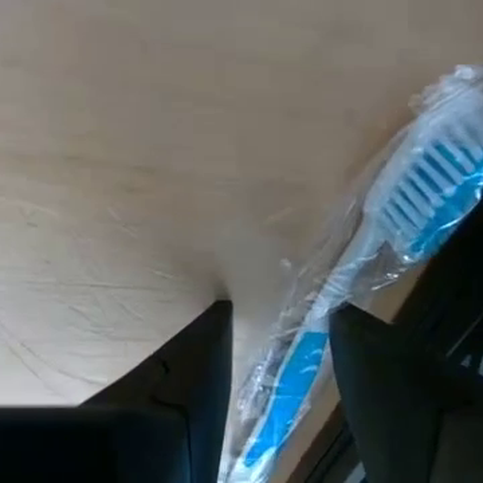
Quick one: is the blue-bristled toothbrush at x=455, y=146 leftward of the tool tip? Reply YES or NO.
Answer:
NO
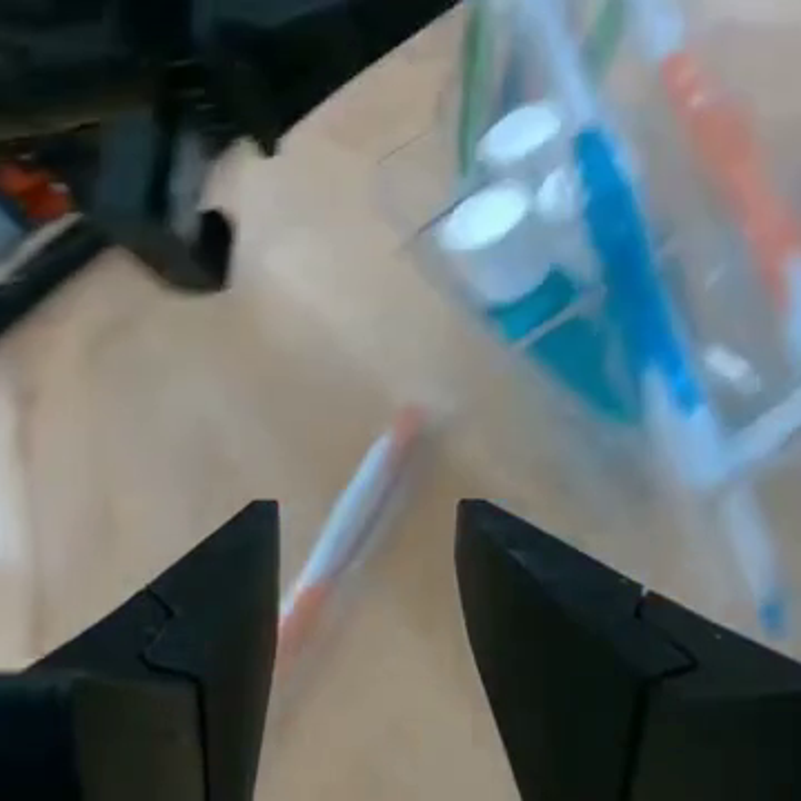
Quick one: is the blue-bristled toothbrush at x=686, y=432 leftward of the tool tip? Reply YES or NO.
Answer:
NO
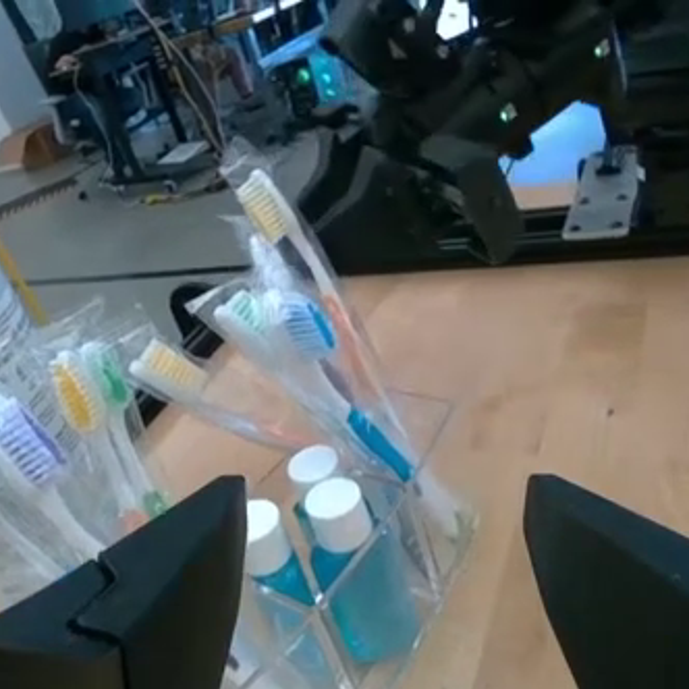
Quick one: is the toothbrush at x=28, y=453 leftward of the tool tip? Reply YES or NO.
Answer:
YES
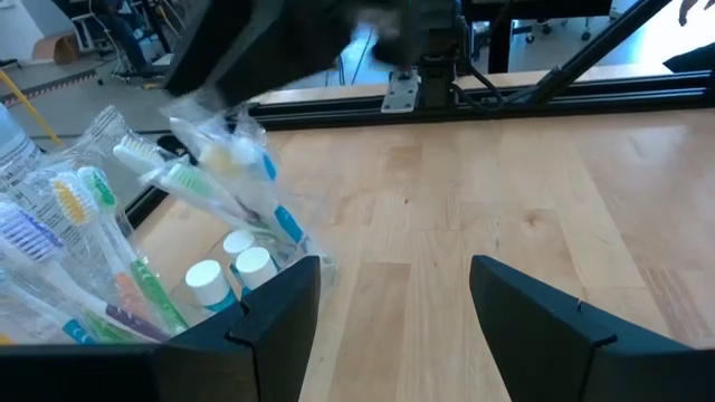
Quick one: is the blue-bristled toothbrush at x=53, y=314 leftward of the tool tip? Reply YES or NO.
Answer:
YES
